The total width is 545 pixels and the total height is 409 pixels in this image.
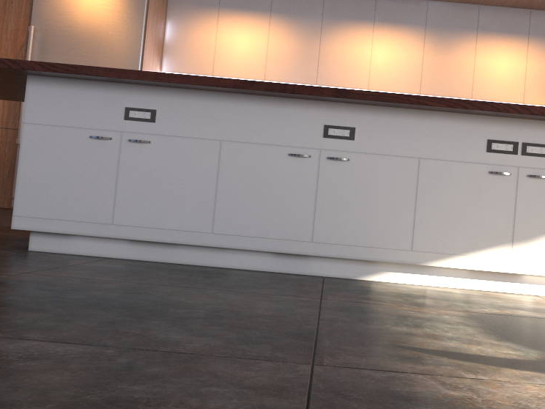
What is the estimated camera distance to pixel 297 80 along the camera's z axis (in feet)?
19.8

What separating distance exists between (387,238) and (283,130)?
2.55ft

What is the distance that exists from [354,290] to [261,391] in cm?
176

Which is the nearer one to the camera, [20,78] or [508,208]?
[508,208]

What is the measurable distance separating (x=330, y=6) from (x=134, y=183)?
3.37 meters

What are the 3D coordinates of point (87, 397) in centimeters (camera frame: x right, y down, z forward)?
(-27, 29, 100)

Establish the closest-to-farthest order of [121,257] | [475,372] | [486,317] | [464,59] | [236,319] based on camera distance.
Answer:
1. [475,372]
2. [236,319]
3. [486,317]
4. [121,257]
5. [464,59]

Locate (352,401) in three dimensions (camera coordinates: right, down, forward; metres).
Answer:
(0.13, 0.33, 1.07)

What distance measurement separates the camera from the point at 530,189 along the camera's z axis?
3251 mm

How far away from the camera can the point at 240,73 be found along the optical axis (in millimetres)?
6099

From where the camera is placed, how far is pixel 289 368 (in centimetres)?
127

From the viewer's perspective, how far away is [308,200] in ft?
11.0

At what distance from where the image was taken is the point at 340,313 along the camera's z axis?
2.08m

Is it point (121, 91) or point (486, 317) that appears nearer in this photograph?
point (486, 317)

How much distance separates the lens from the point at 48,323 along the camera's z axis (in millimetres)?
1562

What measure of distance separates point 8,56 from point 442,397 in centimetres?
548

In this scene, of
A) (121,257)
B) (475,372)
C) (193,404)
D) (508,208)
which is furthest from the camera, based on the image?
(121,257)

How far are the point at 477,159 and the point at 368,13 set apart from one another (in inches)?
124

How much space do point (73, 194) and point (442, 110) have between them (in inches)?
76.9

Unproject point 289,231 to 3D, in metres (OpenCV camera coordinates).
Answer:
(0.09, 0.14, 3.36)

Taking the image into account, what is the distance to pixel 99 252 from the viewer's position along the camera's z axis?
3.50m

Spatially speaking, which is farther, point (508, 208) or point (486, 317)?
point (508, 208)

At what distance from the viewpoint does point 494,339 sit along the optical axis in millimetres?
1799
